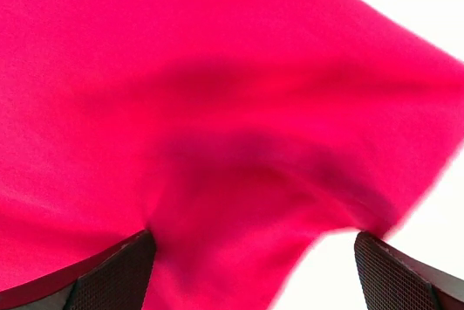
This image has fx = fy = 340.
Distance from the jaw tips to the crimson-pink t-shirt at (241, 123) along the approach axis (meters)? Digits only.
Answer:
0.025
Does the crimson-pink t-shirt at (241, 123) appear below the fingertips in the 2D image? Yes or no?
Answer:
no
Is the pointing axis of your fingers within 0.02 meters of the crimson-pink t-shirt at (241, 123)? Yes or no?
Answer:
no
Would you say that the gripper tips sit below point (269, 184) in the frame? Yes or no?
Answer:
yes
